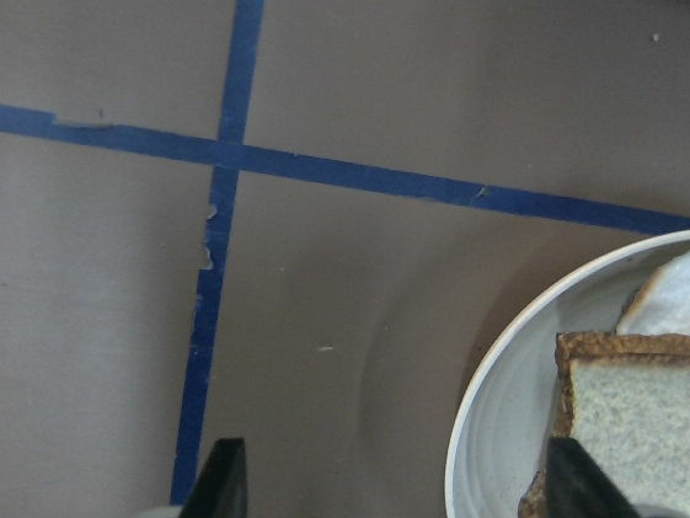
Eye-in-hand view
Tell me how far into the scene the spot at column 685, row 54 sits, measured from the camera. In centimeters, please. 21.9 centimeters
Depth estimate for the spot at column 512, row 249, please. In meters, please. 0.234 meters
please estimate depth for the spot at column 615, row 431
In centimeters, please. 21.4 centimeters
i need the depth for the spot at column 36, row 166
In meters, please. 0.211 meters
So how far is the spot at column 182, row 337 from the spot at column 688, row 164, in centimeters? 21.7 centimeters
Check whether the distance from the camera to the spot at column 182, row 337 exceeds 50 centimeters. No
